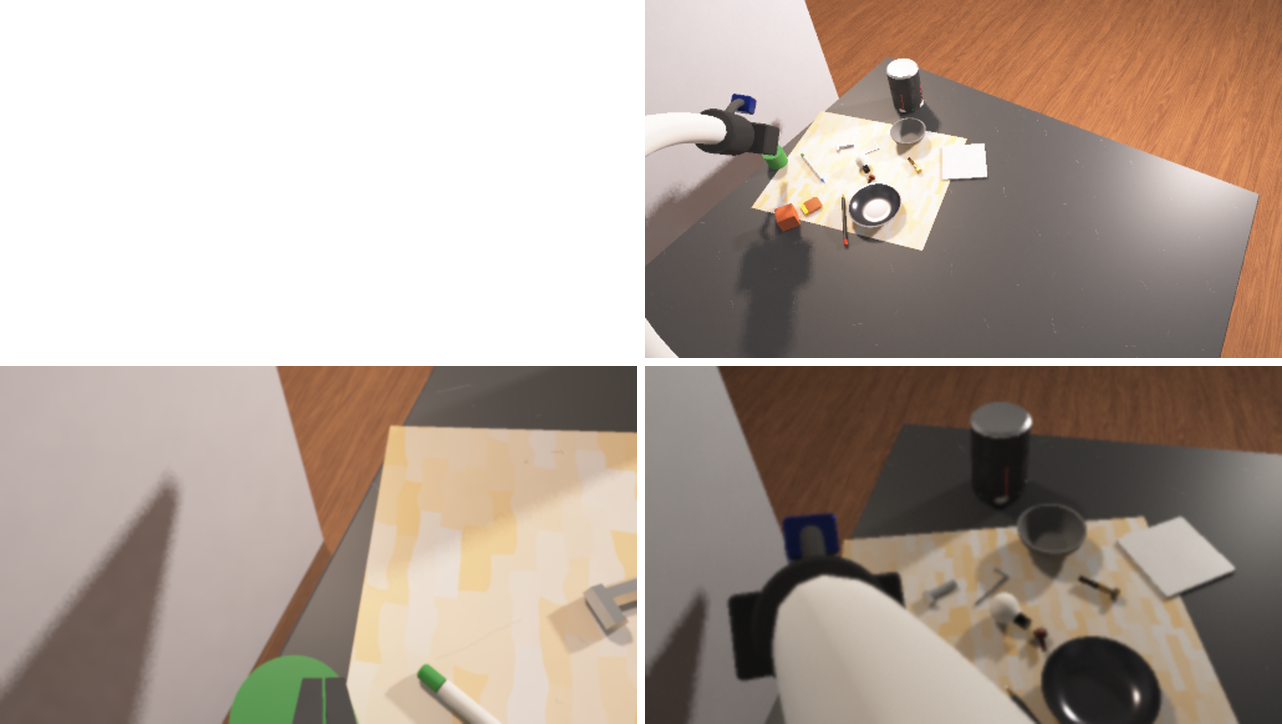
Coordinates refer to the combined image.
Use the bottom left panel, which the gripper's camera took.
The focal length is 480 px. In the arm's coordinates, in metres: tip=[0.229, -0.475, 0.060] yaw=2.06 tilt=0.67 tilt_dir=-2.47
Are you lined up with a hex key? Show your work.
Hex key: pixel (611, 601)
Spot straight below the gripper: (336, 718)
Offset right in the picture ≈ 0.112 m
Offset up in the picture ≈ 0.048 m
Picture right, in the arm's axes = (cos(yaw), sin(yaw)) = (cos(2.06), sin(2.06)) = (-0.470, 0.883)
Picture up, in the arm's axes = (-sin(yaw), cos(yaw)) = (-0.883, -0.470)
Move = offset right × picture right + offset up × picture up = 0.112 × (-0.470, 0.883) + 0.048 × (-0.883, -0.470) = (-0.095, 0.076) m
New position = tip + move = (0.229, -0.475) + (-0.095, 0.076) = (0.134, -0.399) m
Length of the move = √((-0.095)² + 0.076²) = 0.122 m
Lined up (within 0.02 m)? 0.122 ≥ 0.02, so no
